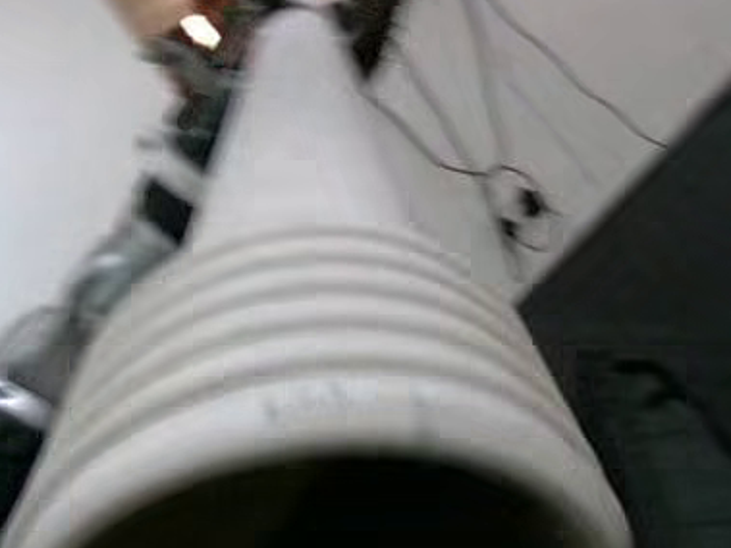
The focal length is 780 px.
From the viewpoint of this photo, the spot at 348,398 is 67 millimetres away.
Along the camera's viewing axis, the spot at 471,442 is 66 millimetres out.
The camera is separated from the spot at 124,417 by 71 millimetres.
The spot at 267,330 is at a depth of 75 millimetres.
